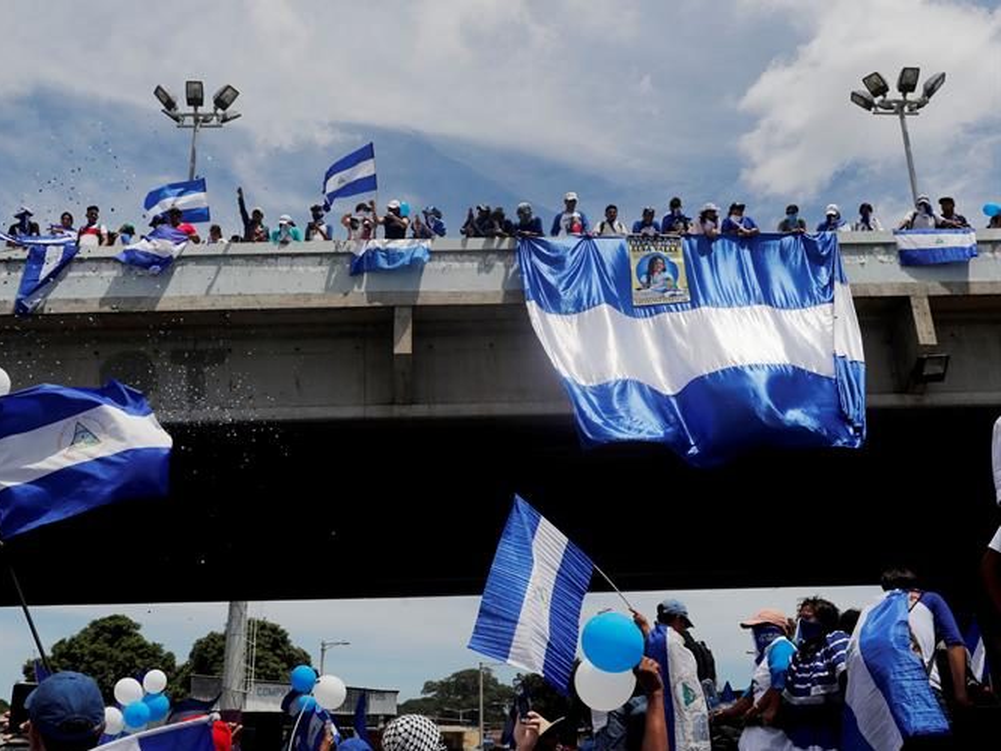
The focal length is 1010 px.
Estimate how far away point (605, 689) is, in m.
4.46
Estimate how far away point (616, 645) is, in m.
4.23
